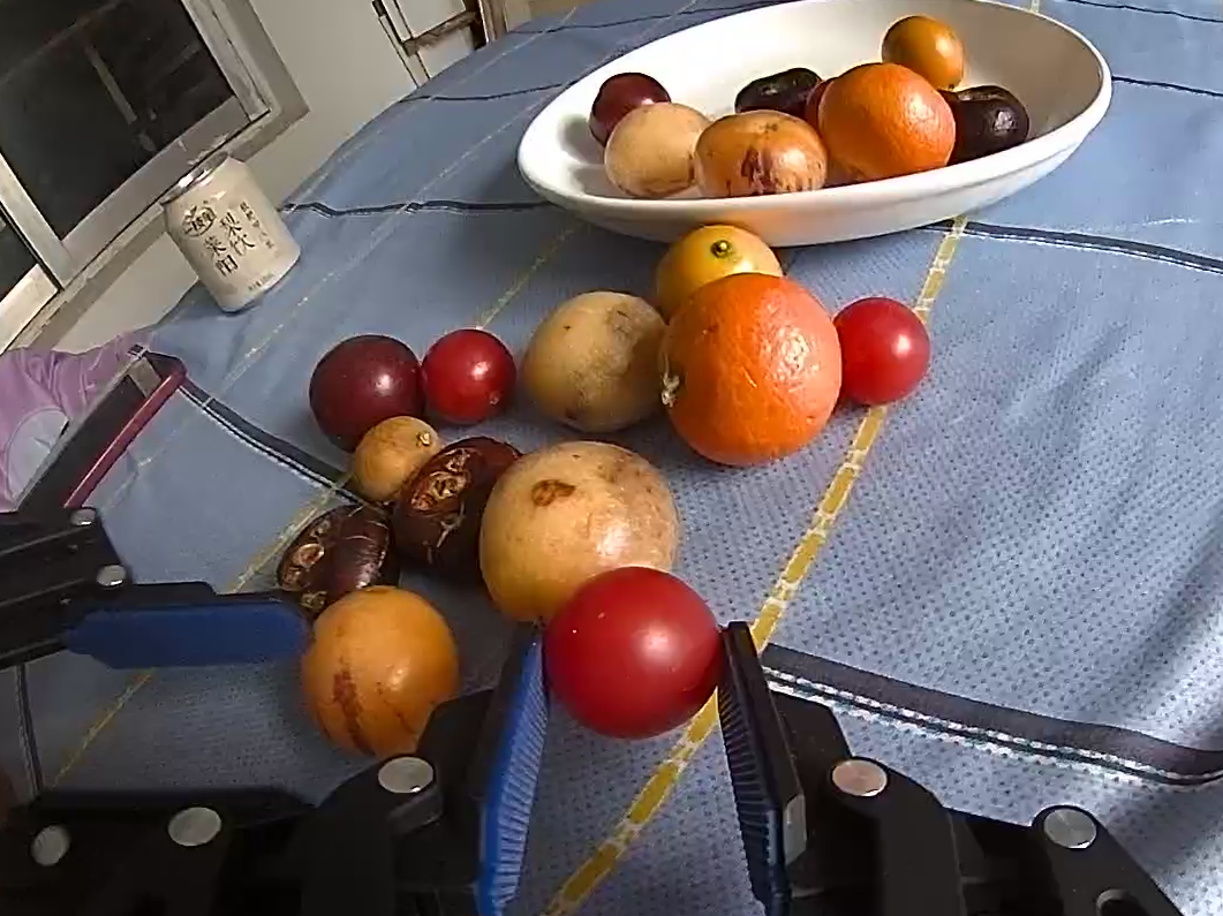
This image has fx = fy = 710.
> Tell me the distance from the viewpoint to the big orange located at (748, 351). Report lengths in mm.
151 mm
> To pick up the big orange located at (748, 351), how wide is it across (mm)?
41 mm
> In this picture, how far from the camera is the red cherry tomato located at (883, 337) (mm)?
164 mm
